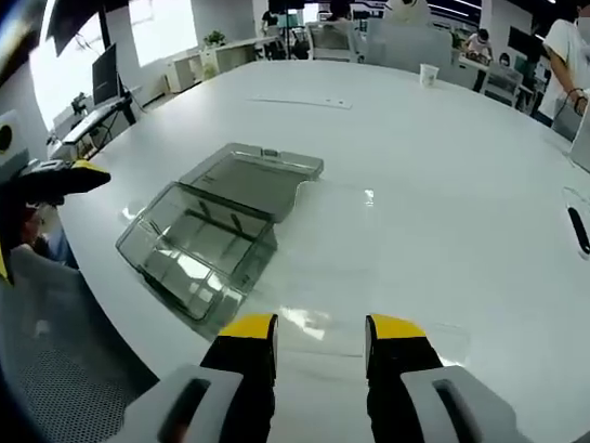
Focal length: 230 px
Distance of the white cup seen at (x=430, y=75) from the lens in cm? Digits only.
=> 57.0
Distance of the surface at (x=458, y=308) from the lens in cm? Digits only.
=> 16.9
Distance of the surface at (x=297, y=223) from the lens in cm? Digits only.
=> 26.2
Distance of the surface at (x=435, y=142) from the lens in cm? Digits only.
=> 35.6
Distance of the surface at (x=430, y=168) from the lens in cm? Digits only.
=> 30.6
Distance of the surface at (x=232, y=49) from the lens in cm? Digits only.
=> 305.1
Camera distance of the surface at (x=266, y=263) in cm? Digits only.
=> 22.9
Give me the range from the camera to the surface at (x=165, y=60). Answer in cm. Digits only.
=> 321.7
